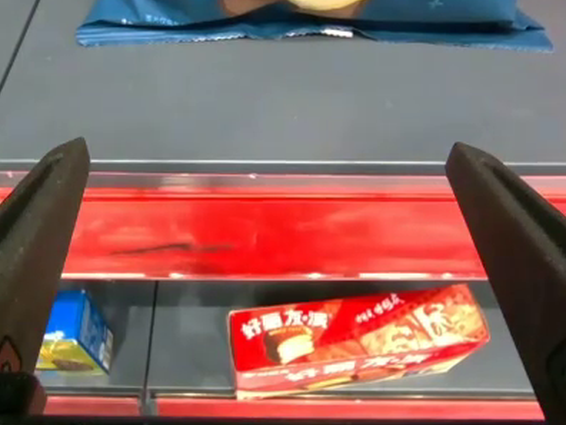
Looking at the red box at pixel x=355, y=334, how wide is it? Report lengths in millimeters. Answer in JSON.
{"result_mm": 84}
Distance between the red rail at pixel x=255, y=235 and the red box at pixel x=355, y=334 please
Report lengths in millimeters. Answer in JSON.
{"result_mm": 299}
What does the red box at pixel x=355, y=334 measure lengthwise? Report lengths in millimeters. Answer in JSON.
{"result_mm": 237}
i need the depth for the red box at pixel x=355, y=334
Report lengths in millimeters. Answer in JSON.
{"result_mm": 427}
